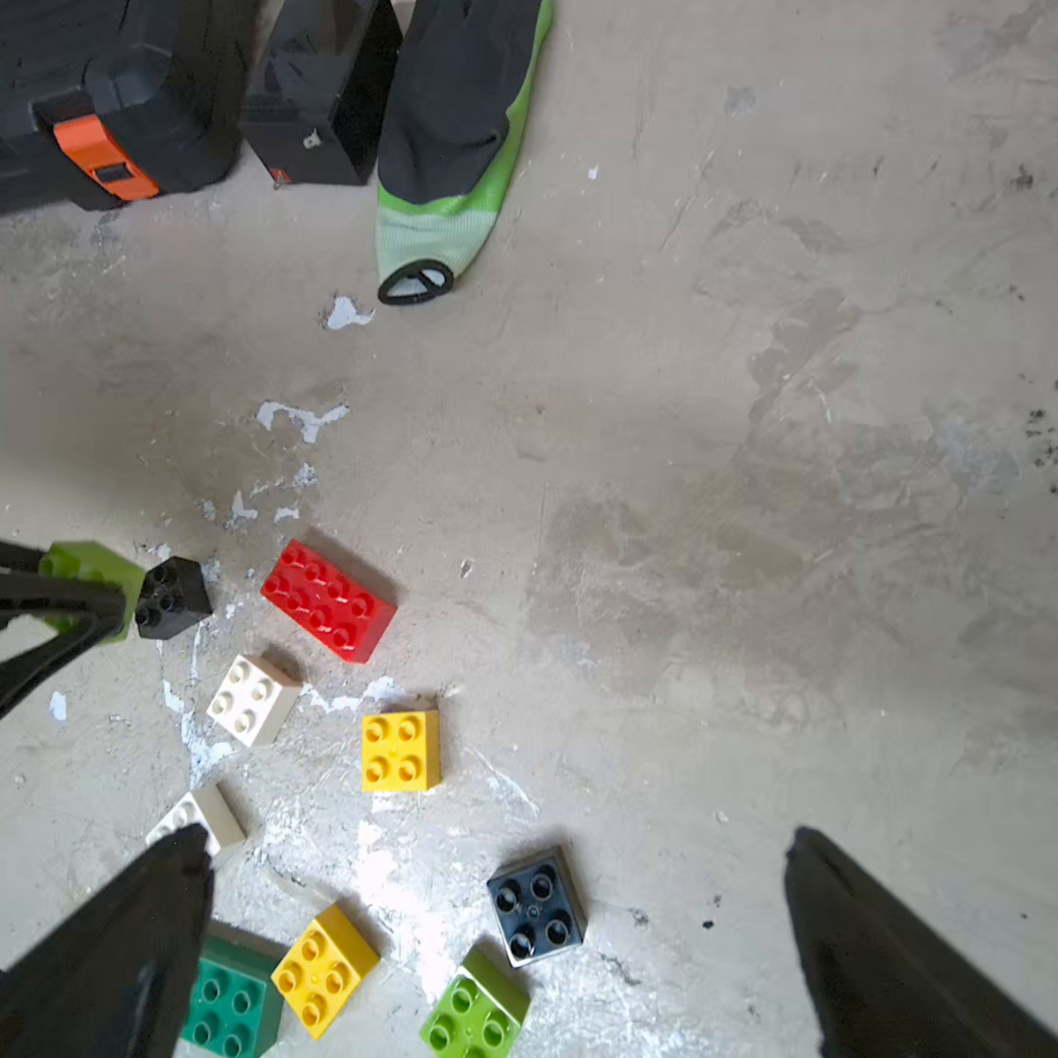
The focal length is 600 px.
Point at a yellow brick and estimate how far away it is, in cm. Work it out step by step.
Location: (325, 969)
Edges: (292, 947), (353, 993)
Size in the image = √((353 − 292)² + (993 − 947)²) = 76 px
Actual size ≈ 3.2 cm
Depth = focal length × actual size ÷ size in the image = 600 × 3.2 ÷ 76 = 25.3 cm
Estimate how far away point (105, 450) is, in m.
0.386
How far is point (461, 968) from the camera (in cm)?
24.9
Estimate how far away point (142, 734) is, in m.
0.331
